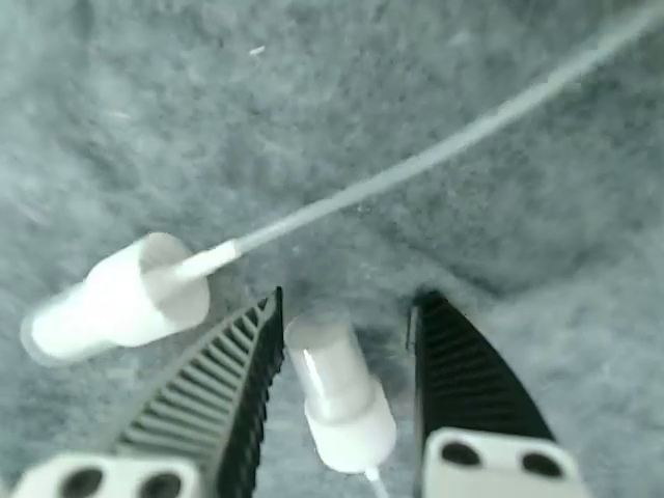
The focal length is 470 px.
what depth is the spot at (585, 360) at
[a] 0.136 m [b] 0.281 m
[a]

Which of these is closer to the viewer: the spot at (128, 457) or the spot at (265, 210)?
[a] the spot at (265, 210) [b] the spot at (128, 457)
[b]

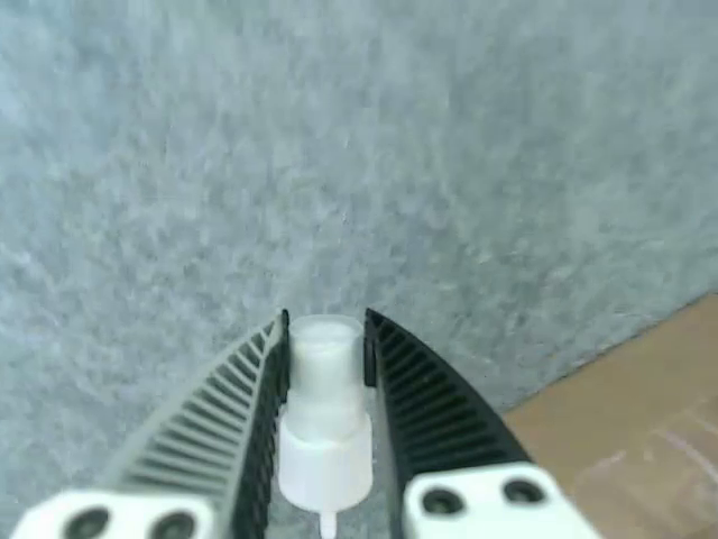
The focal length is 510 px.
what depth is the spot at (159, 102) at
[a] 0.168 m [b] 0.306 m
[a]

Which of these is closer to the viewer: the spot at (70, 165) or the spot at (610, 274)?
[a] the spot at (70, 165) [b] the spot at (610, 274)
[a]

